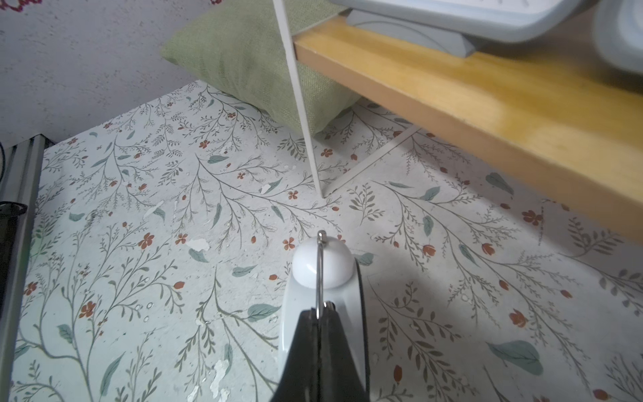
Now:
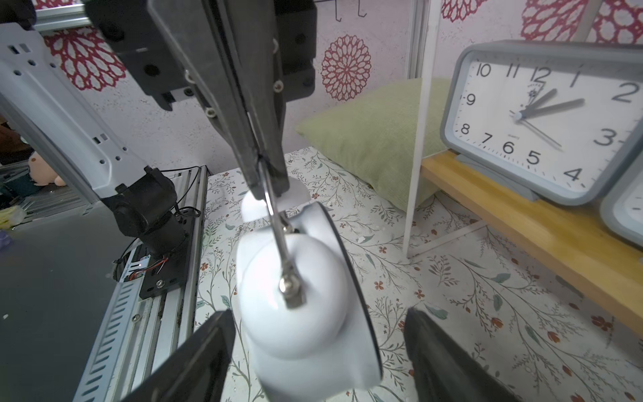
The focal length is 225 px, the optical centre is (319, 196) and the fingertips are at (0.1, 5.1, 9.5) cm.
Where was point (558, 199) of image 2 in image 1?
[507, 35]
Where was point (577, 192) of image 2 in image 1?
[539, 13]
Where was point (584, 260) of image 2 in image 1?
[554, 134]
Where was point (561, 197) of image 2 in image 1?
[512, 28]
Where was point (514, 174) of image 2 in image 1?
[431, 12]
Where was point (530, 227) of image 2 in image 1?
[465, 101]
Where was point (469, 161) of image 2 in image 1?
[365, 19]
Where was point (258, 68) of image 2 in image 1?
out of view
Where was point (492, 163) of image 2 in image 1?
[395, 6]
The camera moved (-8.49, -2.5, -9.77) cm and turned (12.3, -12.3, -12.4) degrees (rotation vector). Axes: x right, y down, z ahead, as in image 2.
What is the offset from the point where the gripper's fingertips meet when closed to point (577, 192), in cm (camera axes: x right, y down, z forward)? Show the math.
Same point in image 1: (539, 13)
Lens distortion: small
With the camera's turn undone = (539, 13) rotated by (-12.3, 12.3, 12.4) degrees = (654, 104)
Parallax in y = 104 − 192 = -88 px
Pixels from centre = 104 − 196 = -92 px
Depth = (focal length × move down − pixels from centre × move ahead) / parallax = (225 × (-2.5) − (-92) × (-9.77)) / (-88) = (-562.5 − 898.84) / (-88) = -1461.34 / (-88) = 16.6 cm
Right of the camera = (x − centre x) × depth / focal length = (577 − 319) × 16.6 / 225 = 19.0 cm
Down from the camera = (y − centre y) × depth / focal length = (192 − 196) × 16.6 / 225 = -0.3 cm
From the fingertips = (right, down, depth) − fingertips = (19.0, -0.3, 16.6) − (0.1, 5.1, 9.5) = (18.9, -5.4, 7.1) cm
Between the fingers? no
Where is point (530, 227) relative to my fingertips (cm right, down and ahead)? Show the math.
Same point in image 1: (465, 101)
Lens distortion: small, but non-square pixels can throw off triangulation
Depth ≈ 17.6 cm
Right of the camera ≈ 16.6 cm
Down from the camera ≈ 2.3 cm
From the fingertips = (right, down, depth) − fingertips = (16.6, 2.3, 17.6) − (0.1, 5.1, 9.5) = (16.5, -2.8, 8.1) cm
Between the fingers? no
